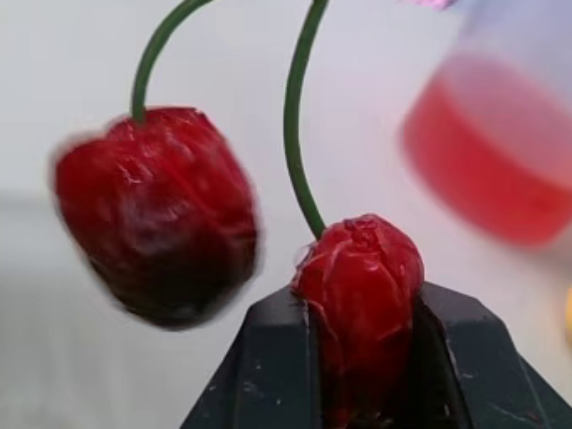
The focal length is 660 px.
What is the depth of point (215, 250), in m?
0.087
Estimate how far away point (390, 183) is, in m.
0.478
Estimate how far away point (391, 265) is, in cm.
8.5
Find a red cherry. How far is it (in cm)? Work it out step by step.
Location: (153, 193)
Opposite edges: (112, 126), (218, 307)
Span in pixels = √((218 − 112)² + (307 − 126)²) = 210 px
Physical span ≈ 2.8 cm
Distance = focal length × physical span / span in pixels = 660 × 2.8 / 210 = 8.8 cm
